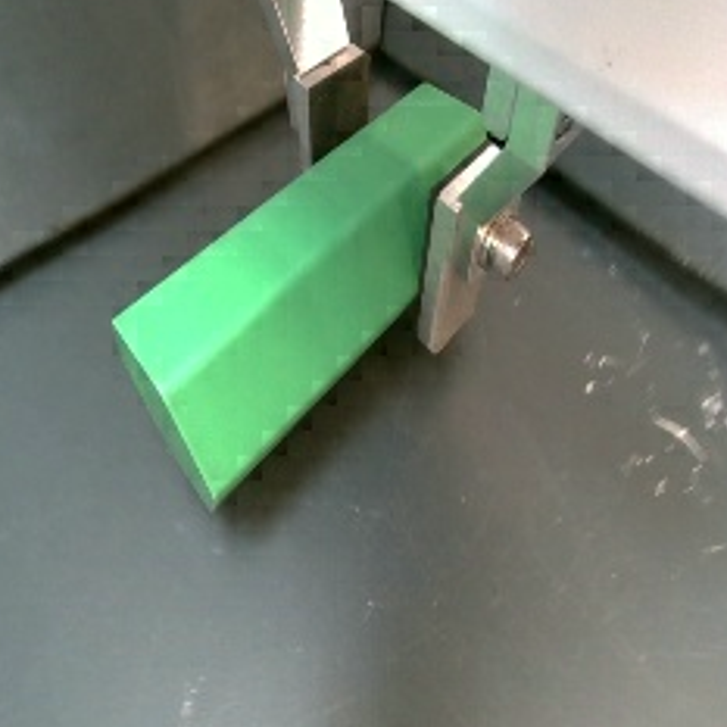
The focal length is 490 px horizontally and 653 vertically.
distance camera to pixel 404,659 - 11 cm
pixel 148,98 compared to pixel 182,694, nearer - pixel 182,694
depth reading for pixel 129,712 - 11 cm
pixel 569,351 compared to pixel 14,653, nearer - pixel 14,653
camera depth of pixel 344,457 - 14 cm
